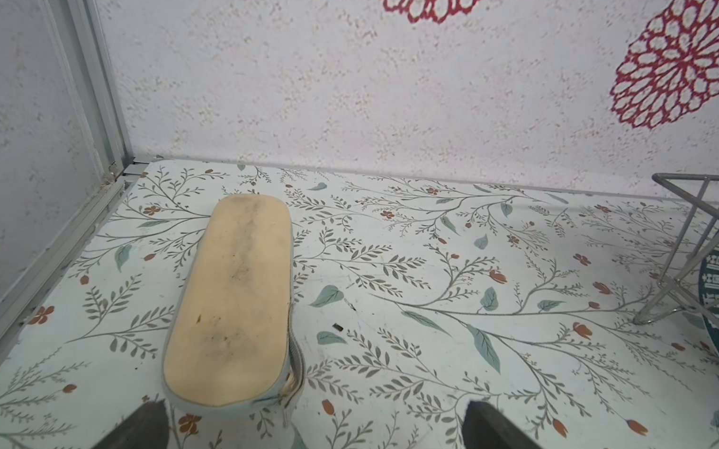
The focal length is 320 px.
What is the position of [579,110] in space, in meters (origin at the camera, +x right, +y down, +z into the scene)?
(0.301, -0.148, 0.498)

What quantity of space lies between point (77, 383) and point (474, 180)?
1.725 feet

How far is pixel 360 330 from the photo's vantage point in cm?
24.8

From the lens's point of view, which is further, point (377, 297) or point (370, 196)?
point (370, 196)

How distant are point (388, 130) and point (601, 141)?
0.323 m

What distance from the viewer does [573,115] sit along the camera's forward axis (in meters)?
0.501

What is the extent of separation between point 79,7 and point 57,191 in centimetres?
18.8

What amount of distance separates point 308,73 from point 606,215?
1.421ft

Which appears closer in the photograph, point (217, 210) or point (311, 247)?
point (217, 210)

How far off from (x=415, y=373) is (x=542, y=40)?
1.358 ft

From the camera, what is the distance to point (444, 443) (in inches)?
7.82

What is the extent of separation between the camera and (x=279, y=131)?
0.439 m

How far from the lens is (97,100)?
0.355 metres

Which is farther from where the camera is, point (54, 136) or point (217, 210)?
point (54, 136)

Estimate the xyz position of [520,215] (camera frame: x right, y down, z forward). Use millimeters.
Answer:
(197, -9, 432)

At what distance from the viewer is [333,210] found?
368 millimetres

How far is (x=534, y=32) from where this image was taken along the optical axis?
42.8 cm

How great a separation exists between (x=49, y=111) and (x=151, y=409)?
1.295ft

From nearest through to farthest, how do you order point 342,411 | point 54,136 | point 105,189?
point 342,411 < point 54,136 < point 105,189

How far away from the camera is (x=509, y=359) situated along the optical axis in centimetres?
25.5

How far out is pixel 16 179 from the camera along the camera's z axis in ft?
0.868

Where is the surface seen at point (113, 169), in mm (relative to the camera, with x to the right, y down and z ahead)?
(-335, -71, 393)

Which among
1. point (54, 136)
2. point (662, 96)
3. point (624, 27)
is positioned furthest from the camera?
point (662, 96)
